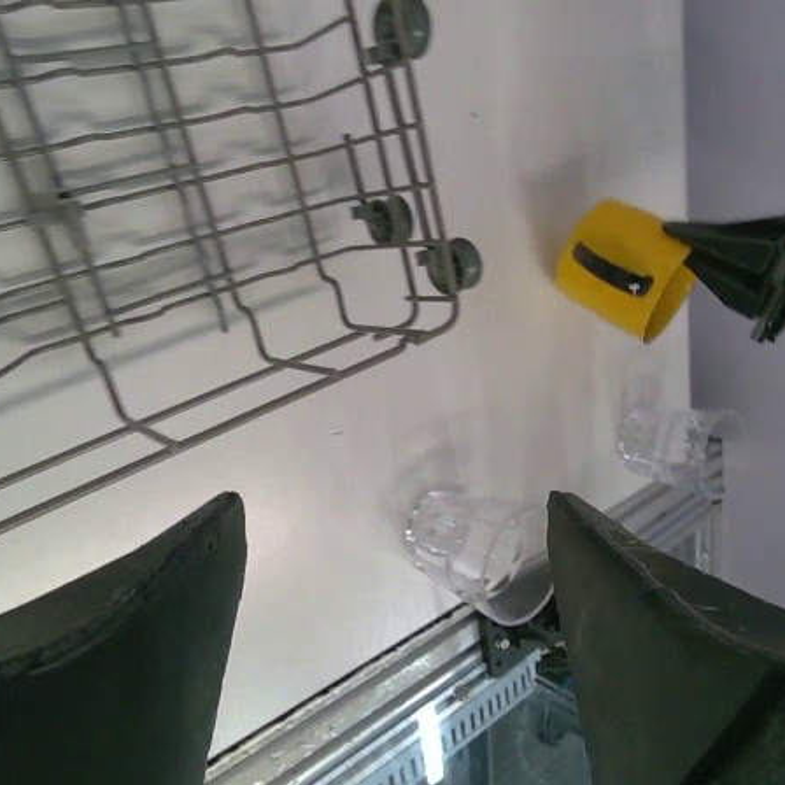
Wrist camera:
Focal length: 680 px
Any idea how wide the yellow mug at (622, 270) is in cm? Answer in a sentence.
The breadth of the yellow mug at (622, 270) is about 9.9 cm.
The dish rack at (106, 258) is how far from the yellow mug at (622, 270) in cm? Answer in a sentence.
The distance of the yellow mug at (622, 270) from the dish rack at (106, 258) is about 33.8 cm.
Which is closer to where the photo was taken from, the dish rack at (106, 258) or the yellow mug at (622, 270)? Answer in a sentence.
Of the dish rack at (106, 258) and the yellow mug at (622, 270), the lower depth value goes to the dish rack.
